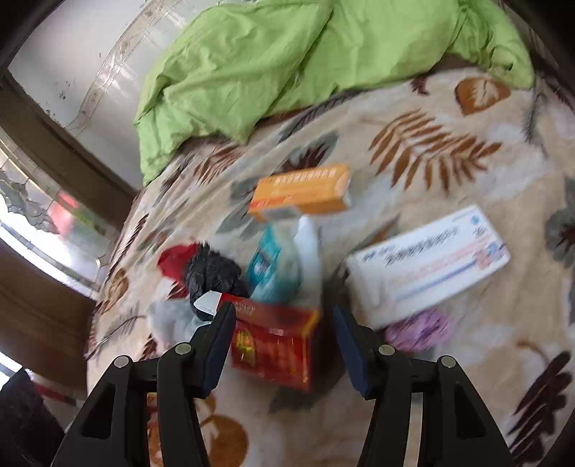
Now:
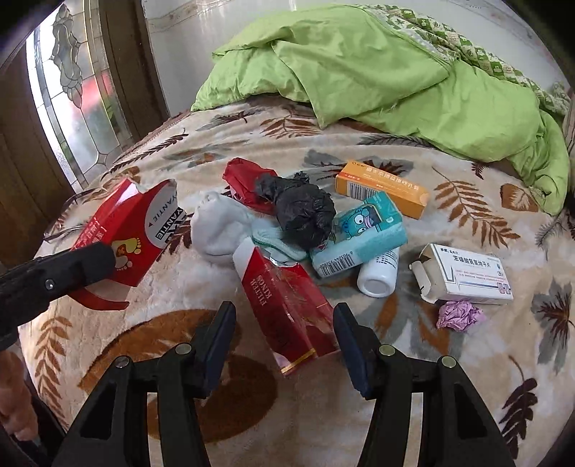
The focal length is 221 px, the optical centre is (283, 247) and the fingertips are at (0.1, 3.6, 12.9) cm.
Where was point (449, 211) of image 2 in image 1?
[391, 170]
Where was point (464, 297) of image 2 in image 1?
[409, 317]
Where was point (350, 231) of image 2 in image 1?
[255, 286]
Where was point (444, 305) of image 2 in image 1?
[388, 330]
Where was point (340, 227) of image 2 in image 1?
[249, 282]
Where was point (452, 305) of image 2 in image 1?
[396, 331]
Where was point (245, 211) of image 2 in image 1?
[181, 305]
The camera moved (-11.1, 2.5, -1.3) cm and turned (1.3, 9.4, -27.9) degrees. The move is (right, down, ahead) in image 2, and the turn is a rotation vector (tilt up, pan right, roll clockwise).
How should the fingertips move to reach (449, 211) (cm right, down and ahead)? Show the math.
Same point in image 1: (391, 170)
Lens distortion: too large to triangulate
Estimated depth: about 21.2 cm
Right of the camera: about 20.3 cm
Down from the camera: about -4.5 cm
Offset = (right, down, depth) - fingertips = (20.3, -4.5, 21.2) - (0.1, 3.6, 12.9) = (20.2, -8.1, 8.3) cm
Between the fingers? no
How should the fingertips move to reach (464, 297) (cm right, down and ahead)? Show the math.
Same point in image 1: (409, 317)
Lens distortion: too large to triangulate
Estimated depth: about 12.1 cm
Right of the camera: about 13.6 cm
Down from the camera: about 3.8 cm
Offset = (right, down, depth) - fingertips = (13.6, 3.8, 12.1) - (0.1, 3.6, 12.9) = (13.5, 0.2, -0.8) cm
Between the fingers? no
